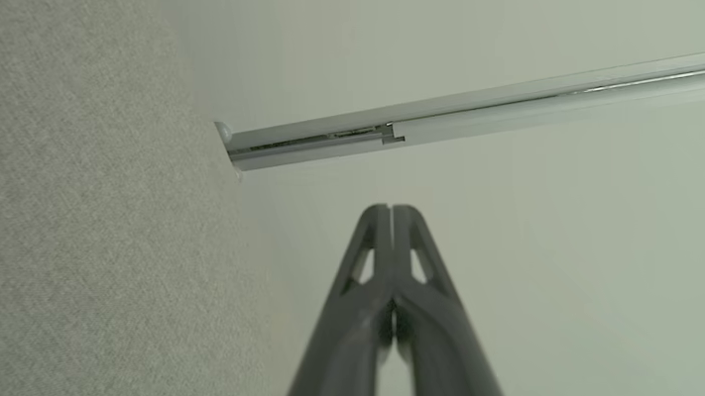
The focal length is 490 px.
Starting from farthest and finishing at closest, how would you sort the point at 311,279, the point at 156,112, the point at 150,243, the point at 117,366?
1. the point at 311,279
2. the point at 156,112
3. the point at 150,243
4. the point at 117,366

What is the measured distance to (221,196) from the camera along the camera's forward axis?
39.6 centimetres

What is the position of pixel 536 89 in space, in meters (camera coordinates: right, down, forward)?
(0.279, -0.164, 0.706)

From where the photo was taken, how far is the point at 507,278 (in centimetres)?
89.3

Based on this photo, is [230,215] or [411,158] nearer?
[230,215]

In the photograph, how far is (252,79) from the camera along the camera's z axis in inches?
28.73

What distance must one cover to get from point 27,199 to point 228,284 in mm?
184

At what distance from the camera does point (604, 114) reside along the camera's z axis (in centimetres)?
70.8

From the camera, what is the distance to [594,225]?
0.819 m

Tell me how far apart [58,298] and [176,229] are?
0.104m

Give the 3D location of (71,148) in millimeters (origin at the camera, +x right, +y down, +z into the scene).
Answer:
(-127, -23, 232)

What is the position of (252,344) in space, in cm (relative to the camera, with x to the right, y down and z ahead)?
(-7.7, 11.4, 39.0)

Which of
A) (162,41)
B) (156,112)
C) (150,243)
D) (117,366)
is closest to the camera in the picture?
(117,366)

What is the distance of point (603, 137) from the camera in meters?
0.730

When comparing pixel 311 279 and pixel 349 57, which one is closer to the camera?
pixel 349 57

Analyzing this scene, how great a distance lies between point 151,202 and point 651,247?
0.866 metres

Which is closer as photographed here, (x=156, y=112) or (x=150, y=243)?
(x=150, y=243)

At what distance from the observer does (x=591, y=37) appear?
2.160 feet

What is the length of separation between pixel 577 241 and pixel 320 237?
45.8 centimetres

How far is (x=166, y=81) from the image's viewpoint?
1.122 feet

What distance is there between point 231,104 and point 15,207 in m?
0.578

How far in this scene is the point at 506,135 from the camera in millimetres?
738

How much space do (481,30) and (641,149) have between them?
1.094ft
